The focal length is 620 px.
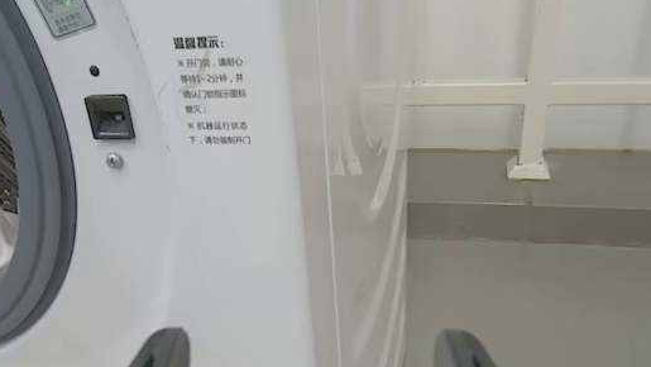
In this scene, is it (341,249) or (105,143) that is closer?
(105,143)

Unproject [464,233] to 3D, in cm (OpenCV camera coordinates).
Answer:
(25.9, 9.6, 118.9)

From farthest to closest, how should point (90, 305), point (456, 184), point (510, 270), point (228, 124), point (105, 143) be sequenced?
point (456, 184), point (510, 270), point (90, 305), point (105, 143), point (228, 124)

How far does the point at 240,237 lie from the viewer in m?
0.304

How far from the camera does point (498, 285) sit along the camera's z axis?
103.6 centimetres

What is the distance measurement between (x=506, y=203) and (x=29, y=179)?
3.153 ft

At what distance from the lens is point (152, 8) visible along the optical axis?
0.885 ft

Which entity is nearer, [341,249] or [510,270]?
[341,249]

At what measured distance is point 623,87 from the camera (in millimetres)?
1200

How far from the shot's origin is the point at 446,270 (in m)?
1.095

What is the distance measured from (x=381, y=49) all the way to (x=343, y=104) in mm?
139

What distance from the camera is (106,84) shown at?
309mm

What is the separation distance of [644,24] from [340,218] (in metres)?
1.031

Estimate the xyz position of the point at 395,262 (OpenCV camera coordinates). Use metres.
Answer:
(0.073, 0.086, 0.671)

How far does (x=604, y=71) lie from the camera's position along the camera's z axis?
4.057 feet

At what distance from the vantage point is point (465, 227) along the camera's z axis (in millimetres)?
1184

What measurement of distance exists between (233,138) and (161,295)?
113 mm

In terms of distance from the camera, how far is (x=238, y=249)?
306mm

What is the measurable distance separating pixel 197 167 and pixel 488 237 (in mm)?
963

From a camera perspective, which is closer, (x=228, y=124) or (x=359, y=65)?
(x=228, y=124)

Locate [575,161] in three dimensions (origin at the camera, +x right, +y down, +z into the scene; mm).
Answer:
(504, -40, 1313)

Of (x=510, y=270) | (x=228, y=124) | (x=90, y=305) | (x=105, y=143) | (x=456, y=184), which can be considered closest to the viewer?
(x=228, y=124)
